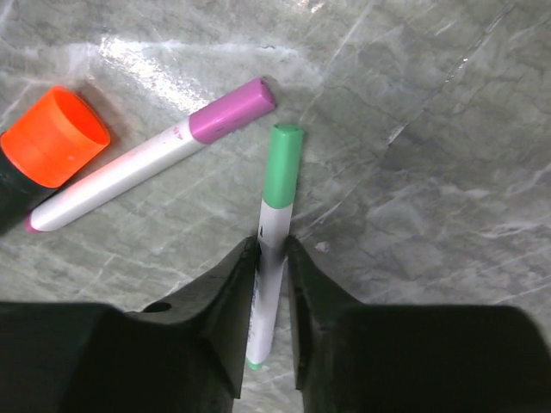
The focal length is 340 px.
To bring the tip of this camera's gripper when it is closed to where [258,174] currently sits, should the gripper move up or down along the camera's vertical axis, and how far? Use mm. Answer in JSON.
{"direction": "up", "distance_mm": 31}

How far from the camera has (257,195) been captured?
0.467ft

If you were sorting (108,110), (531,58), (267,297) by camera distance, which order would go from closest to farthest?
(531,58)
(108,110)
(267,297)

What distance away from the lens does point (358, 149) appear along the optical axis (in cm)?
13.0

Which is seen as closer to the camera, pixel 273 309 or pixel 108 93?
pixel 108 93

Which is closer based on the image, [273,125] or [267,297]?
[273,125]

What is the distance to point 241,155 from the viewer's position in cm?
13.6

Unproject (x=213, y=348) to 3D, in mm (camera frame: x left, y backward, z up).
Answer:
(14, -70, -30)

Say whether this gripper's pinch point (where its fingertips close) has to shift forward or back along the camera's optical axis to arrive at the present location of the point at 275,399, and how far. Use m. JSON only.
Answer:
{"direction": "forward", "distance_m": 0.047}

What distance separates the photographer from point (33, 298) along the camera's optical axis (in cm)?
18.1

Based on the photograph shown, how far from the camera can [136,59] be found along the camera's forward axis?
0.406 feet

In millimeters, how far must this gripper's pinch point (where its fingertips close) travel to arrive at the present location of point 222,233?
22

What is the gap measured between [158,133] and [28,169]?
0.168 feet

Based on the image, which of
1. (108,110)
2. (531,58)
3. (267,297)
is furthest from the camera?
(267,297)

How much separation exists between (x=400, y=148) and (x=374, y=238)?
0.133 ft

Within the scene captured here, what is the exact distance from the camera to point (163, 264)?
6.39 inches

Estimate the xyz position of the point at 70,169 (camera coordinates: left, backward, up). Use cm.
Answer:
(8.3, -13.1, 1.4)

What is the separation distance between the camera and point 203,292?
8.7 centimetres

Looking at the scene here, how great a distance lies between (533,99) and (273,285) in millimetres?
123

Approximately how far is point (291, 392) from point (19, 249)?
0.535 ft

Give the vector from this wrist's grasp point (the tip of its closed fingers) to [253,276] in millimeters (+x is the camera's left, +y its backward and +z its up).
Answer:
(7, -2, -14)

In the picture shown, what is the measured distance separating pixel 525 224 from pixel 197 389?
0.138m

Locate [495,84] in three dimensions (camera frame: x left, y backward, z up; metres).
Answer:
(-0.074, -0.116, 0.042)

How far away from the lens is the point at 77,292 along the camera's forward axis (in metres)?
0.176

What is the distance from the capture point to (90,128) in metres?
0.126
